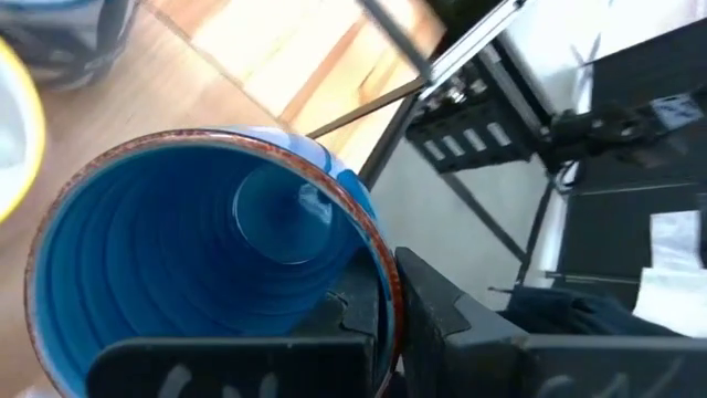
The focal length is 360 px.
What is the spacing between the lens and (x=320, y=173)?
7.8 centimetres

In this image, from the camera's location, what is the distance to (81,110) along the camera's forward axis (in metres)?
0.204

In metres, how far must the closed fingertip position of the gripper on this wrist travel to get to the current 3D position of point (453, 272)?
1.570

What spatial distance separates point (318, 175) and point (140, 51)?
0.210 meters

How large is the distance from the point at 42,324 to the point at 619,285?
232.5 cm

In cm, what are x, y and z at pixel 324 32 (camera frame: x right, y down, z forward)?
(-3.2, -16.8, 35.3)

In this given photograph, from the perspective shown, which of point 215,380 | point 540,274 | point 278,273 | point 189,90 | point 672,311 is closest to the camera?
point 215,380

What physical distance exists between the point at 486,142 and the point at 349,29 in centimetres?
31.3

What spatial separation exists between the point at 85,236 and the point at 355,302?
0.265 ft

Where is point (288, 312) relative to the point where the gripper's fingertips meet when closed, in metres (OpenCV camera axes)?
(-0.036, 0.023, 0.027)

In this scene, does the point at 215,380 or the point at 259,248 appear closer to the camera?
the point at 215,380

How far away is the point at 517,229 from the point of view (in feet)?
6.282

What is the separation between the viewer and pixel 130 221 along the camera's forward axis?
0.367ft

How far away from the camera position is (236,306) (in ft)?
0.441

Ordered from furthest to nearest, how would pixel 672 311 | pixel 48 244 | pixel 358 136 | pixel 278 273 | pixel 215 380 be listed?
pixel 672 311
pixel 358 136
pixel 278 273
pixel 48 244
pixel 215 380

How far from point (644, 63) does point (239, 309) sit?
9.125 feet

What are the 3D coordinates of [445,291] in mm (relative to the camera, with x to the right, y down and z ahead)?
(19, 19, 75)

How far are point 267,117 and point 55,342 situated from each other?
0.200 meters

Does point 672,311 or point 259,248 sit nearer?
point 259,248

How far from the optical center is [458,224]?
5.369 feet

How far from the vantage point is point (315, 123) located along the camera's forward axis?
33.9 cm

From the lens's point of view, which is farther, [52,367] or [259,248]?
[259,248]

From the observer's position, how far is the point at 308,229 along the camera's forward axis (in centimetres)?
15.7

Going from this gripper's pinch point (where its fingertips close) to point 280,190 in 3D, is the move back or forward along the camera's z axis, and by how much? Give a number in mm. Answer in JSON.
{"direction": "forward", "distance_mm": 43}

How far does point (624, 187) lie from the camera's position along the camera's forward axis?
216.5cm

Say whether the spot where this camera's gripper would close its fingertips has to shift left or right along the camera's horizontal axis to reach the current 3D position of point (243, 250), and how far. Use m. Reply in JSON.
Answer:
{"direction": "left", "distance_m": 0.057}

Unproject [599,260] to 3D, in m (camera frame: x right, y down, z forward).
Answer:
(1.359, 0.326, 1.982)
